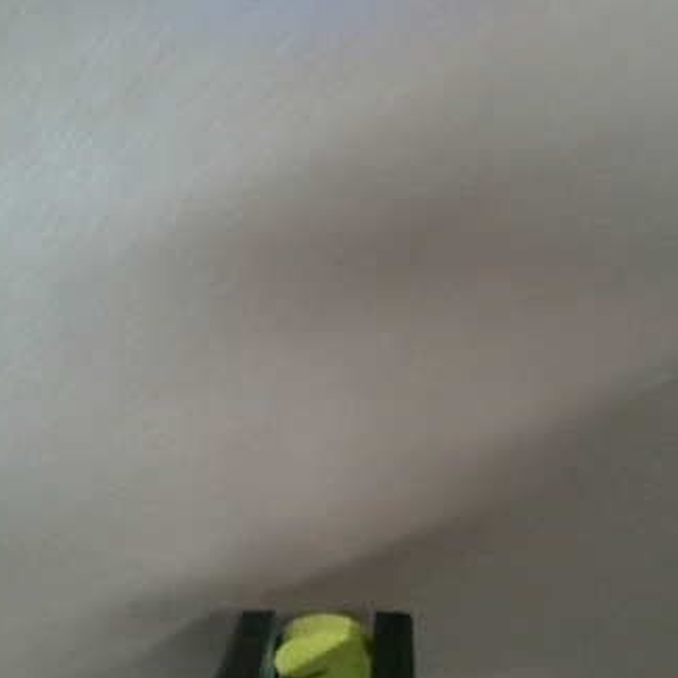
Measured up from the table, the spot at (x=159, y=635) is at 0 mm.
